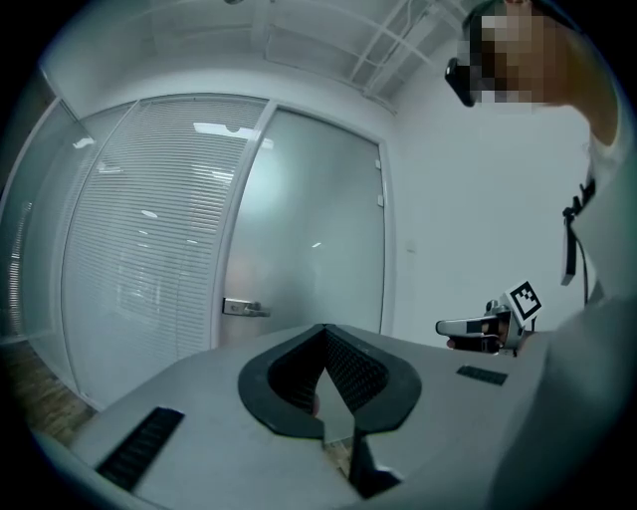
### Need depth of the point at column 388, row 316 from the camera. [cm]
77.7

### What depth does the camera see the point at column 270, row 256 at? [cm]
65.8

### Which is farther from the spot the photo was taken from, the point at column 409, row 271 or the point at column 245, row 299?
point at column 409, row 271

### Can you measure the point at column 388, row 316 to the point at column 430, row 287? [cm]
30.7

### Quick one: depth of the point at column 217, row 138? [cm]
58.8

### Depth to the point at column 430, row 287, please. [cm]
76.1

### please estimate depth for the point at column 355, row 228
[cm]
81.5

